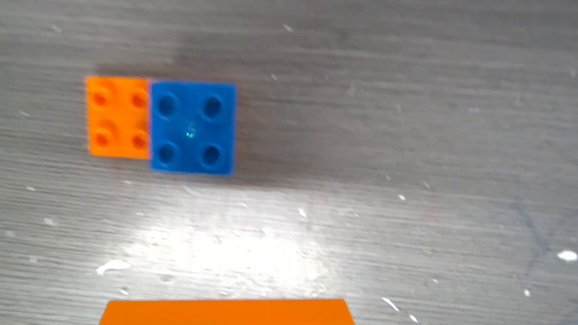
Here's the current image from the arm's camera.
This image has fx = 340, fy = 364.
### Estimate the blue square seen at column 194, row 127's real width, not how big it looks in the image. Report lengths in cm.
3.1 cm

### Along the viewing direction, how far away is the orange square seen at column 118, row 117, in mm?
141 mm

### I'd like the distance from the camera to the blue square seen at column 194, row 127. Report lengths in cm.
12.2 cm

